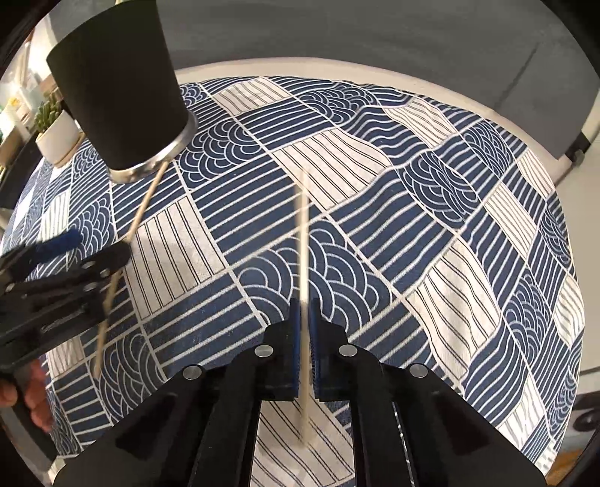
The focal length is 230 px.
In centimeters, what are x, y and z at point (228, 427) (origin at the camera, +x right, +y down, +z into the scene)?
(-1.8, 4.7, 4.5)

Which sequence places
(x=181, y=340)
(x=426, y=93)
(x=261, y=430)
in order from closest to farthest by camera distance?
(x=261, y=430)
(x=181, y=340)
(x=426, y=93)

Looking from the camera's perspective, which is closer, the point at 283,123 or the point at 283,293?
the point at 283,293

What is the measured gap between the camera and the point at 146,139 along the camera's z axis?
0.15m

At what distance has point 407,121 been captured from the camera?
0.672 feet

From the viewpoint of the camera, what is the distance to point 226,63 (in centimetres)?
28.0

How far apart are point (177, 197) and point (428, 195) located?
0.20 m

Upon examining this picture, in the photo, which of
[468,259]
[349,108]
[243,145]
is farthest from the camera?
[349,108]

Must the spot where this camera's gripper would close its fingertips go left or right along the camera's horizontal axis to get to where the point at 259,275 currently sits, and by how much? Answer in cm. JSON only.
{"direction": "left", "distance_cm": 2.5}

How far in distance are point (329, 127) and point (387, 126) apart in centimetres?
6.3

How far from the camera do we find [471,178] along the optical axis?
178mm

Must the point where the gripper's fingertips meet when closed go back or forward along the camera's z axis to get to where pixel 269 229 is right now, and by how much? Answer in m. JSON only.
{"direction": "forward", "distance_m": 0.022}

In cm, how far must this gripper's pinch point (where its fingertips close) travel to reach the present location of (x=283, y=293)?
1.5

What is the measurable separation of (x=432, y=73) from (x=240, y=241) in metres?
0.38

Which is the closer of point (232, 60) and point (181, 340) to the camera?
point (181, 340)

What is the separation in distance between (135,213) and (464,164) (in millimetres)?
319

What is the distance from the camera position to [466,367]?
11.0cm

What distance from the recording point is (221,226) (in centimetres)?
15.2

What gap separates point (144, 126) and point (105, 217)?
90 millimetres

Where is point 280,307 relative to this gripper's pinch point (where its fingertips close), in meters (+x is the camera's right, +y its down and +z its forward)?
(-0.012, -0.003, 0.002)

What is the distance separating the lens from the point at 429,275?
0.14 metres

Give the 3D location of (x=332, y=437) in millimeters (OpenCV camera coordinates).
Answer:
(19, 107, 97)

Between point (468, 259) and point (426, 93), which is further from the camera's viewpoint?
point (426, 93)

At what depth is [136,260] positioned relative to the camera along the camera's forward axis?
0.463ft

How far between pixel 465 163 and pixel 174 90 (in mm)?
298

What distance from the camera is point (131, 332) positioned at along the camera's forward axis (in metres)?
0.12

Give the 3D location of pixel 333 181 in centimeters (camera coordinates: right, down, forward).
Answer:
(2.6, -5.1, 16.9)
